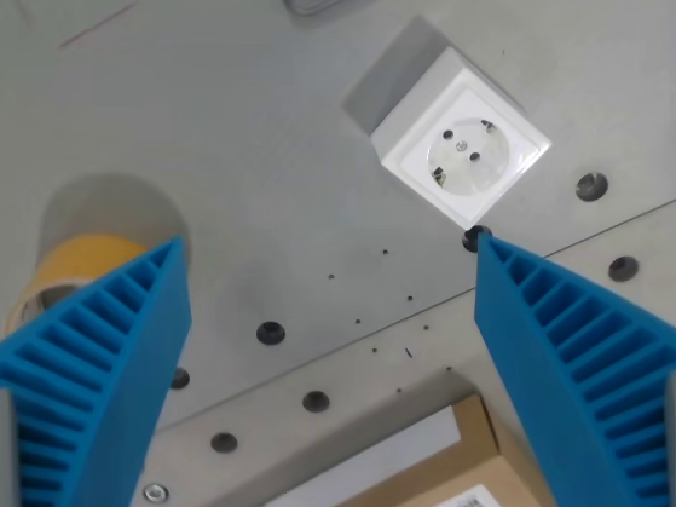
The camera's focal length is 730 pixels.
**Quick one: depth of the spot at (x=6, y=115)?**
Around 39.1cm.

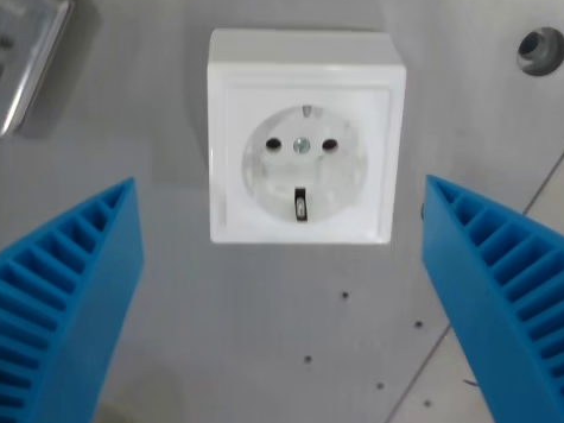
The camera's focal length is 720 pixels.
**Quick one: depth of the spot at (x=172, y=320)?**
Around 31.1cm.

